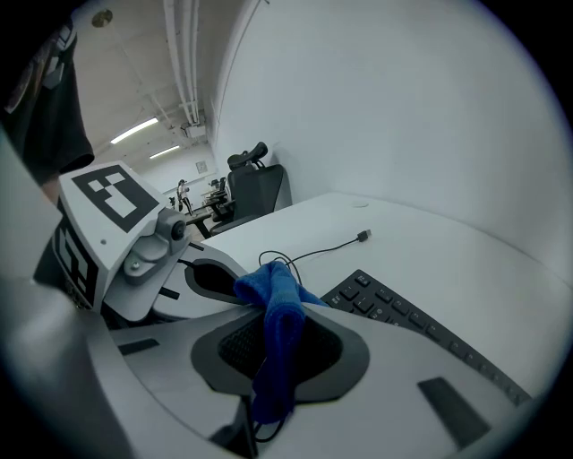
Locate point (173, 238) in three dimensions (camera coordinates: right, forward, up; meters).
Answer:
(-0.096, 0.096, -0.004)

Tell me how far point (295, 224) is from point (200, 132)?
4.573m

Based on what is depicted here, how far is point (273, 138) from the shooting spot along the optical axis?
2.572 feet

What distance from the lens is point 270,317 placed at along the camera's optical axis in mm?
74

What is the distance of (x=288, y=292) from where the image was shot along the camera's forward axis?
0.095 m

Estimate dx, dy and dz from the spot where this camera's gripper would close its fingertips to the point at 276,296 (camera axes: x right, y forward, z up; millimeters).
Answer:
(1, -16, 9)

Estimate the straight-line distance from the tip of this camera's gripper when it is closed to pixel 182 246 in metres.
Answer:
0.100

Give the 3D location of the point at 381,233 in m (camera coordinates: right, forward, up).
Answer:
(0.199, 0.243, 0.000)

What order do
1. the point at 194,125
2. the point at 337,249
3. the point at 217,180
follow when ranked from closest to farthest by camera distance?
the point at 337,249 < the point at 194,125 < the point at 217,180

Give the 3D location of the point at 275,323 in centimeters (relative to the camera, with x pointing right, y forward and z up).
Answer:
(-0.6, 7.2, -5.4)

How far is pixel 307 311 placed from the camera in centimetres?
8.3

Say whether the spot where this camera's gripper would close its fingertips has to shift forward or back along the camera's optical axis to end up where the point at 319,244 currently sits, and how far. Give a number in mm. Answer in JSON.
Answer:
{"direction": "forward", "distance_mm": 154}

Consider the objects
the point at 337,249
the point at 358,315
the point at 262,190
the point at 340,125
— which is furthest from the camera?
the point at 262,190

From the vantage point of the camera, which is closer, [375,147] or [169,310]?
[169,310]

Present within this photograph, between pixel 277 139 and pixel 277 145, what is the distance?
1.56 inches

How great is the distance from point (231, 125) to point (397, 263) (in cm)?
202.7

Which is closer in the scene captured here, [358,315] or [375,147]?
[358,315]

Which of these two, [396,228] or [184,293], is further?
[396,228]

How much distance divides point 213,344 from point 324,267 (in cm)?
18.5

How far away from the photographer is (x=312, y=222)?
34.8cm

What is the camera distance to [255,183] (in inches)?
37.31

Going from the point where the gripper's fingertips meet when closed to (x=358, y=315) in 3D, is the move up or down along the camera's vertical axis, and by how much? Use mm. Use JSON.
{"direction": "down", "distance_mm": 23}

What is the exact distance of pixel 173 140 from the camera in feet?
9.113

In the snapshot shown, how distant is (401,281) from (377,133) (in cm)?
41.9

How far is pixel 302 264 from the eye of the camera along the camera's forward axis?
0.731 ft

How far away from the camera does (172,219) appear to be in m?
0.093

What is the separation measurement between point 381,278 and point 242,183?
1.096 m
